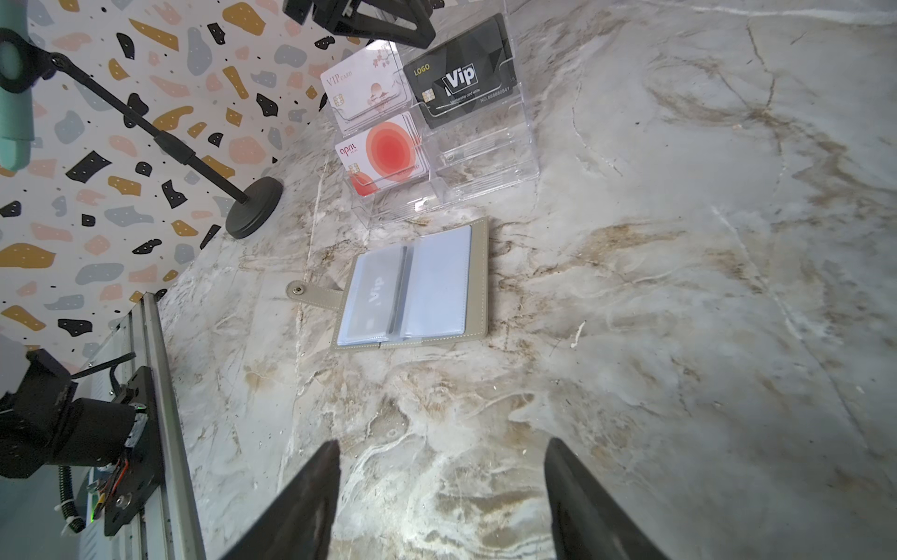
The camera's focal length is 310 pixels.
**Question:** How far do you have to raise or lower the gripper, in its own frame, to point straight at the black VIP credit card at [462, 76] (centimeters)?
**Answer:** The gripper should go 11.2 cm up.

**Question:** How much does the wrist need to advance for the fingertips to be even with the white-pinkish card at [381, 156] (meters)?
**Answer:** 0.280 m.

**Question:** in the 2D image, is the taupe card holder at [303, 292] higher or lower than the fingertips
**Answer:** In the 2D image, the taupe card holder at [303, 292] appears higher than the fingertips.

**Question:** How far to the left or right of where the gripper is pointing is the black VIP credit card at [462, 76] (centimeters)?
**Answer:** 1.5 cm to the right or so.

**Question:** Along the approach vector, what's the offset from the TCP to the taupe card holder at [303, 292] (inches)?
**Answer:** I'd say 9.2 in.

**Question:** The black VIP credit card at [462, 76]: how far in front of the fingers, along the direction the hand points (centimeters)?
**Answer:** Roughly 25.6 cm ahead of the tips.

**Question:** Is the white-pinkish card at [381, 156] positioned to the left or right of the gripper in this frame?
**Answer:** left

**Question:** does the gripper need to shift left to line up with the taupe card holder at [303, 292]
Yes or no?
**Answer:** yes

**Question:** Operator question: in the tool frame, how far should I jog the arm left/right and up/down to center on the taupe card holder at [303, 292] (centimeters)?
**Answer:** In gripper coordinates, pointing the fingers straight at the taupe card holder at [303, 292] calls for a shift of 15.2 cm to the left and 7.7 cm down.

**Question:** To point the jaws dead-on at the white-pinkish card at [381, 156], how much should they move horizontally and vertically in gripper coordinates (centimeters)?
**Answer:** The gripper should go 6.5 cm to the left and 4.8 cm up.

